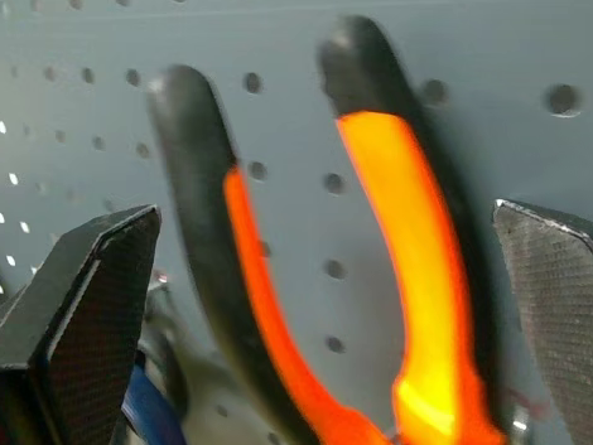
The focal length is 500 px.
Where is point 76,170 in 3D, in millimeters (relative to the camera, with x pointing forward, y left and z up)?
(189, 86, 20)

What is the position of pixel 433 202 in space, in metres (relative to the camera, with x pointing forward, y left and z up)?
(0.106, -0.029, 0.004)

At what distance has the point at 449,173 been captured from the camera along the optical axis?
0.366 feet

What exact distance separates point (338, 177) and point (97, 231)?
2.69 inches

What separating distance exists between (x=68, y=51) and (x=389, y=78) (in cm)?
12.2

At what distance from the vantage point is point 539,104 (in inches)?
3.92

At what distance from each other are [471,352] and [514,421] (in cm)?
2.1

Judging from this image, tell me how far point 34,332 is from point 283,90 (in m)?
0.089

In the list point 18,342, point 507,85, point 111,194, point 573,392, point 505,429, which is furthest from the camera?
point 111,194

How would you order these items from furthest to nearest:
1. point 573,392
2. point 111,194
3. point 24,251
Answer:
point 24,251
point 111,194
point 573,392

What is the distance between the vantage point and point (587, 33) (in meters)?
0.090

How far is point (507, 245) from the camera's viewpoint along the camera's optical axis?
9.6cm

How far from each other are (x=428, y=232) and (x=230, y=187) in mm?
45

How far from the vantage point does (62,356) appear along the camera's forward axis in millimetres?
62

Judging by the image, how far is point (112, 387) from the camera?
0.246 feet

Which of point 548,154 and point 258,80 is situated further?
point 258,80

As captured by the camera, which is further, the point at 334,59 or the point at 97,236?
the point at 334,59

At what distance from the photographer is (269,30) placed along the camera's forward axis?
12.5 cm

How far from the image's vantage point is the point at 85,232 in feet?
0.256

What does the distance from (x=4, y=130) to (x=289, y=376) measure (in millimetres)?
179

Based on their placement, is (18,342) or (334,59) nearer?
(18,342)

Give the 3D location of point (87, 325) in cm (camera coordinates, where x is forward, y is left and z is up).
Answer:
(6.7, 2.8, -1.4)

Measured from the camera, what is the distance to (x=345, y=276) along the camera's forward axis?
14.0 centimetres
